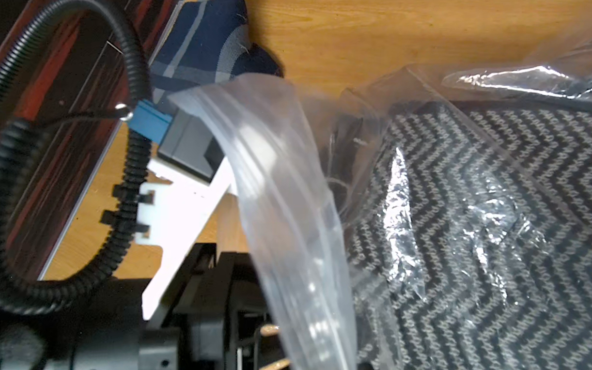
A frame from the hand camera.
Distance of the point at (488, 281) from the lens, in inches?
6.8 in
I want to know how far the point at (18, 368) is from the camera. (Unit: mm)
155 mm
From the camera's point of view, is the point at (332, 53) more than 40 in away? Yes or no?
No
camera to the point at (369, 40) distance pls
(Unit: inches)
17.5 in
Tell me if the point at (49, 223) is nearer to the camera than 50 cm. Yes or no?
No
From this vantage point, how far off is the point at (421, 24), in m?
0.416 m
